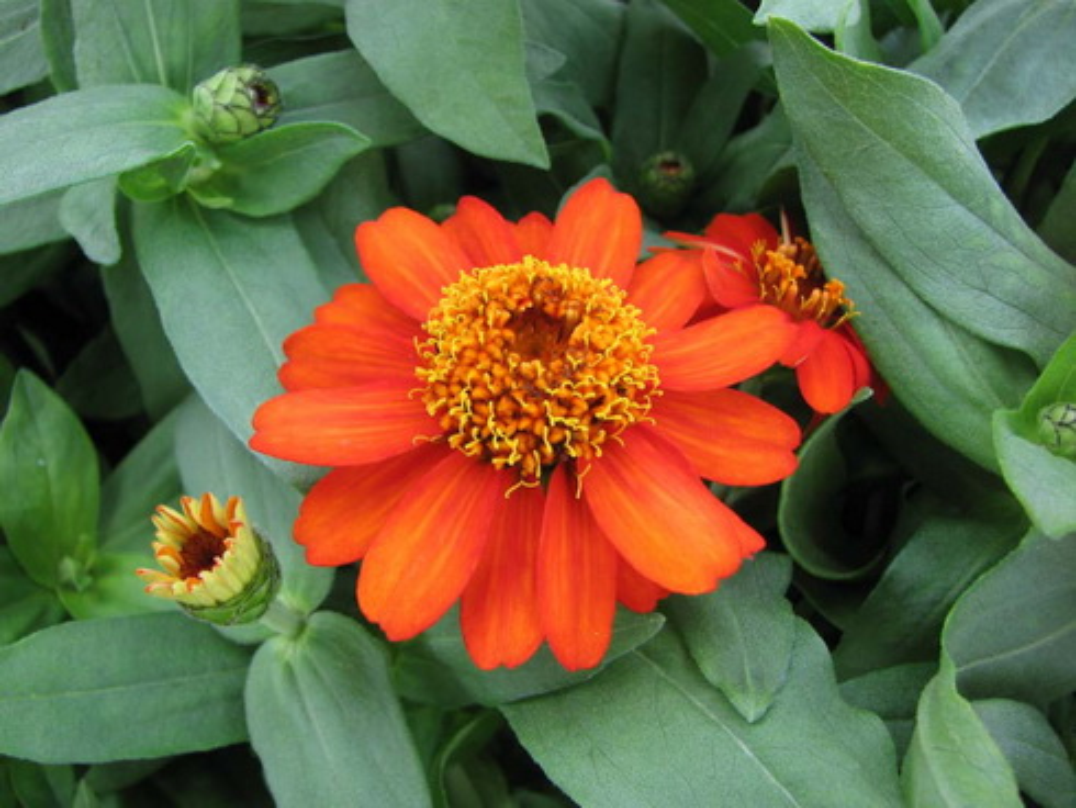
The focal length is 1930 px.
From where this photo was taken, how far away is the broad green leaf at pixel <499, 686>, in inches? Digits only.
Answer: 6.6
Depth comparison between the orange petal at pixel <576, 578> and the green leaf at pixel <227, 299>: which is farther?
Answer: green leaf
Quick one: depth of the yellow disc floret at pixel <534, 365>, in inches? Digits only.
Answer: 6.1
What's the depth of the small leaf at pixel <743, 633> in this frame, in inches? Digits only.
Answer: 6.5
